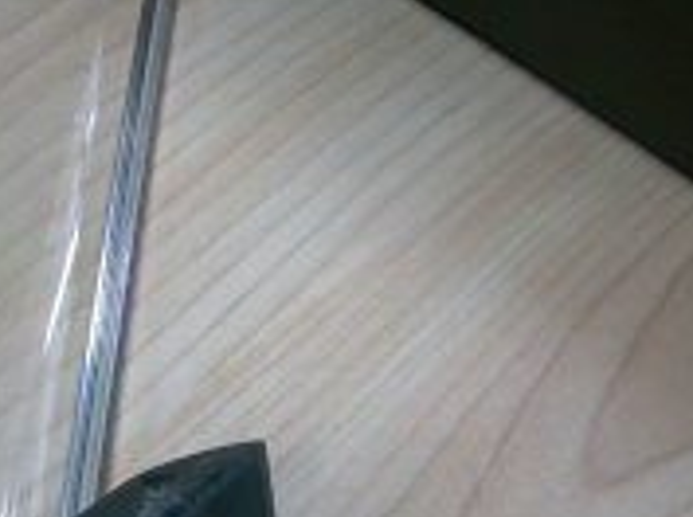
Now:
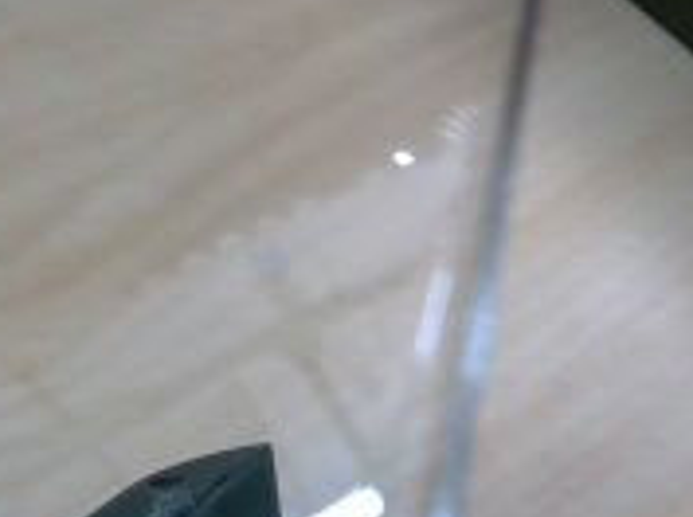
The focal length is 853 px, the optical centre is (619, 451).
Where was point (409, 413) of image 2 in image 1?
[31, 441]
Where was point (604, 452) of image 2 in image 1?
[273, 446]
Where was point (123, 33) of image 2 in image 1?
out of view
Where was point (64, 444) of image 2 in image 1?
out of view
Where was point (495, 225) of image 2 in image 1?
[132, 200]
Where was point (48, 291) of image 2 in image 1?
out of view
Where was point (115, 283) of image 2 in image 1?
out of view
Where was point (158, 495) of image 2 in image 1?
on the gripper
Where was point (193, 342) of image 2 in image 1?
out of view
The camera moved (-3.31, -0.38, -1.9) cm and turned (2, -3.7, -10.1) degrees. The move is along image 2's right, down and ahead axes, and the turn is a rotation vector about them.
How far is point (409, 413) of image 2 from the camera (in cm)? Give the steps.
In image 1: (31, 441)
Lens distortion: small
With the camera's turn undone = (31, 441) rotated by (-2, 3.7, 10.1) degrees = (117, 377)
Disparity in x = 117 - 409 = -292 px
Pixels from centre = 117 - 619 = -502 px
Depth = (focal length * move right - pixels from centre * move ahead) / disparity = (853 * (-3.31) - (-502) * (-1.9)) / (-292) = (-2823.43 - 953.8) / (-292) = -3777.23 / (-292) = 12.9 cm
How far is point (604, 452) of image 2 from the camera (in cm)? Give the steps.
In image 1: (273, 446)
Lens distortion: small
With the camera's turn undone = (273, 446) rotated by (-2, 3.7, 10.1) degrees = (339, 421)
Disparity in x = 339 - 604 = -265 px
Pixels from centre = 339 - 619 = -280 px
Depth = (focal length * move right - pixels from centre * move ahead) / disparity = (853 * (-3.31) - (-280) * (-1.9)) / (-265) = (-2823.43 - 532) / (-265) = -3355.43 / (-265) = 12.7 cm
